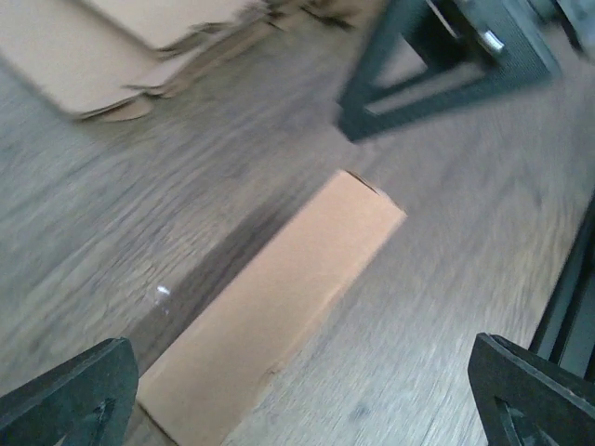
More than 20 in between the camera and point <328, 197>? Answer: no
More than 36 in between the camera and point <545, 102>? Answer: no
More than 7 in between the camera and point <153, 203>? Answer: yes
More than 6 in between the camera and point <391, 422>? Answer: yes
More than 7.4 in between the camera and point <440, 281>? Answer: yes
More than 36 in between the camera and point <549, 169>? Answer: no
